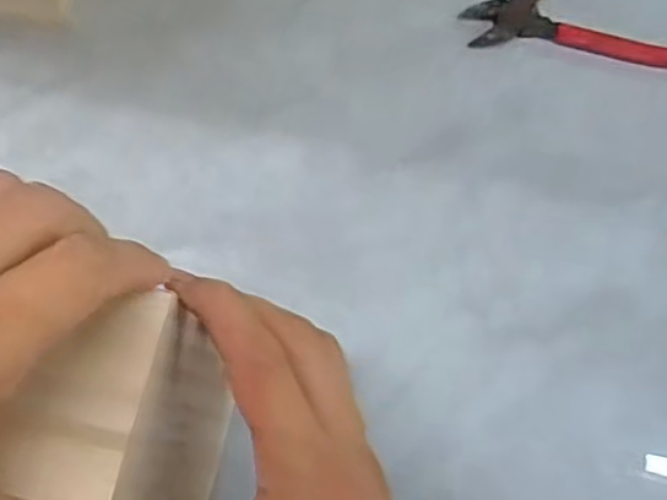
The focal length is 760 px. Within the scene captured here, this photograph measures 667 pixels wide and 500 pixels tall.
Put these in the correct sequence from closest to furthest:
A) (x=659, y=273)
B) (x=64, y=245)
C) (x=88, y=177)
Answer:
(x=64, y=245) → (x=88, y=177) → (x=659, y=273)

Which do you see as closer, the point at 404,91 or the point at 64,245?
the point at 64,245

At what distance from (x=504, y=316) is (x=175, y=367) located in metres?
0.190

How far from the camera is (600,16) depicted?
447mm

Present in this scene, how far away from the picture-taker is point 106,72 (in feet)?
1.308

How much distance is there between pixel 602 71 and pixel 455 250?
13.5cm

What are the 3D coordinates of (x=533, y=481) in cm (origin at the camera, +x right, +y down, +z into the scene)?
(9.4, 11.0, 39.5)

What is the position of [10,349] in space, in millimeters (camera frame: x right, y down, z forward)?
(-81, 25, 183)

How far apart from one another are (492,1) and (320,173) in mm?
139

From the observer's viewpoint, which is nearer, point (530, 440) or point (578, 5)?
point (530, 440)

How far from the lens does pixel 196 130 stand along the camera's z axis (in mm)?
403

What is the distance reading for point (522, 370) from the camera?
40.5 cm

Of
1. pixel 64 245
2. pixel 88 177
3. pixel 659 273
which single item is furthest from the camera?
pixel 659 273

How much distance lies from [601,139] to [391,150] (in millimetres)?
115

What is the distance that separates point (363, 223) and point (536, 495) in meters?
0.154

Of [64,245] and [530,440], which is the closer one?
[64,245]

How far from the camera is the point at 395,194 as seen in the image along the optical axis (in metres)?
0.410

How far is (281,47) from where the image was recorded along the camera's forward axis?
16.42 inches

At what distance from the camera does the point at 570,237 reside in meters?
0.423

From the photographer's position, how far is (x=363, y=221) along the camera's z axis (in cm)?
40.5

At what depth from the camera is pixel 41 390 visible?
23.3cm

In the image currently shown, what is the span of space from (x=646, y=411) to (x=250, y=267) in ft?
0.679

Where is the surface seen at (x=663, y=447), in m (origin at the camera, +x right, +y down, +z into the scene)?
(0.158, 0.095, 0.408)
